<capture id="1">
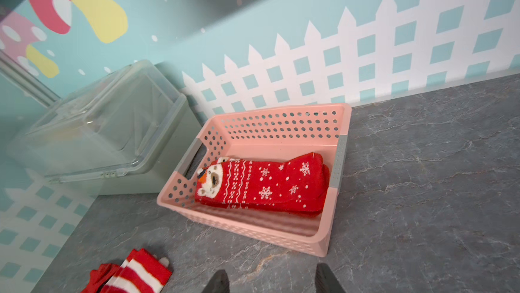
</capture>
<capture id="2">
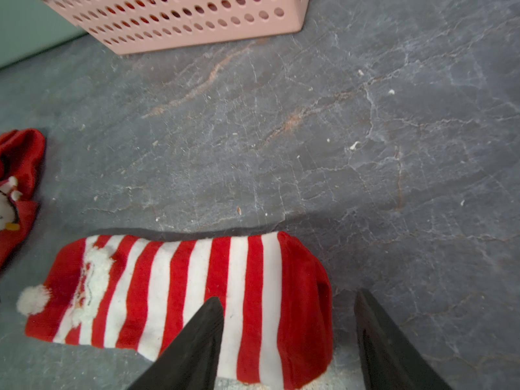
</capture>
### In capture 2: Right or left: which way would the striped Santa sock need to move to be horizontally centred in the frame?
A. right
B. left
A

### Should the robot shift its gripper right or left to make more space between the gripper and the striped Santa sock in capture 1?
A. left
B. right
B

